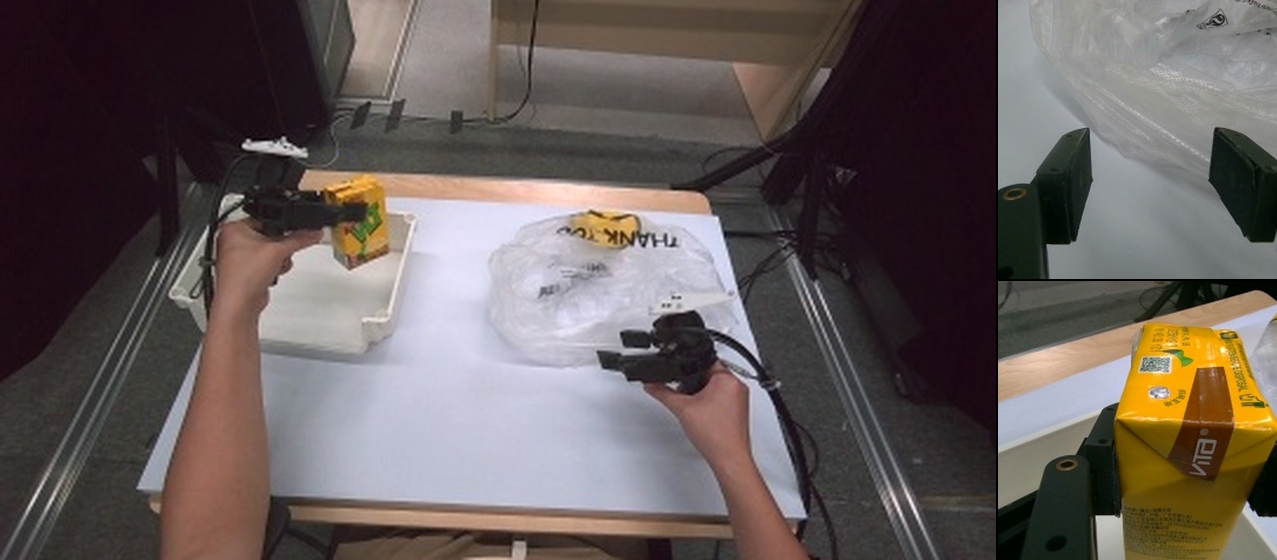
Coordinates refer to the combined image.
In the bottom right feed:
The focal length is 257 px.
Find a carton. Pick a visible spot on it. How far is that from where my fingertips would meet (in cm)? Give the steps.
Where the fingertips would meet: pixel (1175, 423), depth ≈ 11.2 cm
Carton: pixel (1193, 431), depth ≈ 6.7 cm
Forward = object depth − fingertip depth = 6.7 − 11.2 = -4.5 cm
Right of the fingertips ≈ 0.1 cm
Down from the fingertips ≈ 0.1 cm
Distance = √(forward² + right² + down²) = √((-4.5)² + 0.1² + 0.1²) = 4.5 cm
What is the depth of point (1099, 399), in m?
0.307
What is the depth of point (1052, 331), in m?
1.340
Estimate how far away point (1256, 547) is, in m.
0.176
